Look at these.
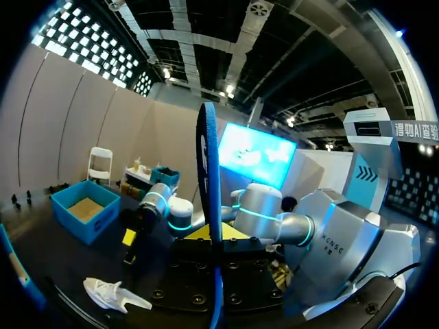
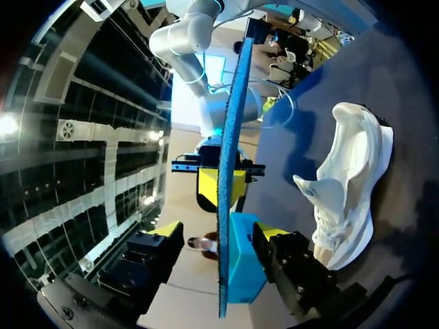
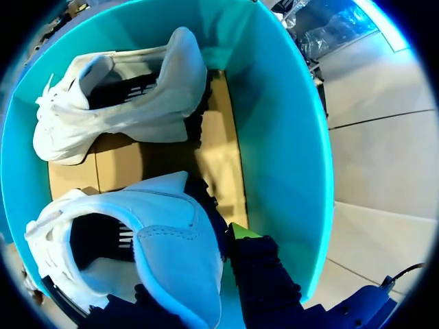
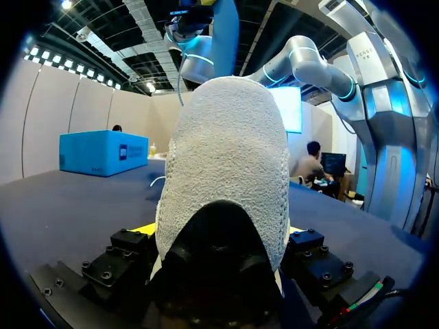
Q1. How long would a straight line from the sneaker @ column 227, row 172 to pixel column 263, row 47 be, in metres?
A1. About 4.65 metres

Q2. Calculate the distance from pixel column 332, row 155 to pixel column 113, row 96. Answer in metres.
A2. About 3.82 metres

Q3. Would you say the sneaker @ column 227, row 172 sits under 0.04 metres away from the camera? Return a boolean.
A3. False

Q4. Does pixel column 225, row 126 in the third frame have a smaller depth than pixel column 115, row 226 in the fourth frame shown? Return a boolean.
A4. False

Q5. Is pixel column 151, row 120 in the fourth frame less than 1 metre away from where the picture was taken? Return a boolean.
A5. False

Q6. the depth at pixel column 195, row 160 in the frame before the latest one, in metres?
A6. About 0.19 metres

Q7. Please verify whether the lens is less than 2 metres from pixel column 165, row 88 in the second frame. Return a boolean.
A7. False

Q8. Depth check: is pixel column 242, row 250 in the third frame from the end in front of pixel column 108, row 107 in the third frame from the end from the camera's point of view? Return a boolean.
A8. True

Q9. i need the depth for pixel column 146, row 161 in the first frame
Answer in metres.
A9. About 2.45 metres

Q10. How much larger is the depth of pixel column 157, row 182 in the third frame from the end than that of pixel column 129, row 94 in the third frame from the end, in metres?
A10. About 2.67 metres

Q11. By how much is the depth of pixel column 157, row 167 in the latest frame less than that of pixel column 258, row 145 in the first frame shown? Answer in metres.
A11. 1.26 metres

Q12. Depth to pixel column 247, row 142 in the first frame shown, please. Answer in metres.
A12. About 1.97 metres

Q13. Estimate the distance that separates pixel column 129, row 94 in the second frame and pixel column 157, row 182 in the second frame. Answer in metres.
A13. About 4.14 metres

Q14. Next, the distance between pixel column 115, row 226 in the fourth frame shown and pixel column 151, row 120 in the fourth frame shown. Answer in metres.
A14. About 2.80 metres

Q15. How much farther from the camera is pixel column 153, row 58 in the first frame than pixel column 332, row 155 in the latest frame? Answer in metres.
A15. 2.77 metres

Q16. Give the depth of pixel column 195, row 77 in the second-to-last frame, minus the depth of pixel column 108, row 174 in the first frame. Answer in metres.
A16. -1.61 metres

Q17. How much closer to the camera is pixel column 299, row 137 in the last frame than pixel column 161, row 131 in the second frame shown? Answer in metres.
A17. 4.05 metres

